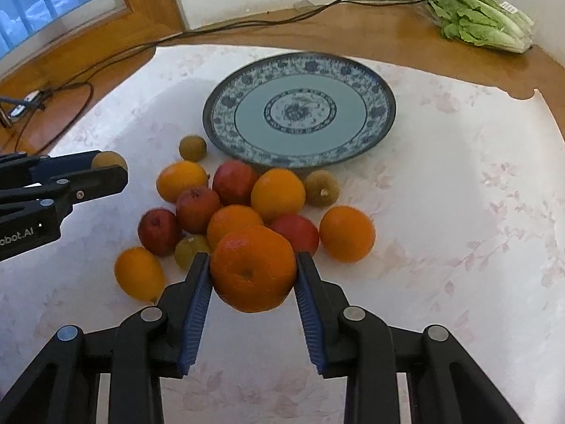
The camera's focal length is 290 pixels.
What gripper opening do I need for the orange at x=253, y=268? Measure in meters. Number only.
0.032
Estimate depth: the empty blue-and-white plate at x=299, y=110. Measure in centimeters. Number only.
25.9
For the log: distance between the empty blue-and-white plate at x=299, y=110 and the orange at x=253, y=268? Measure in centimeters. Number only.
19.2
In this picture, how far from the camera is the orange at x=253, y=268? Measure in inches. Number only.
3.9
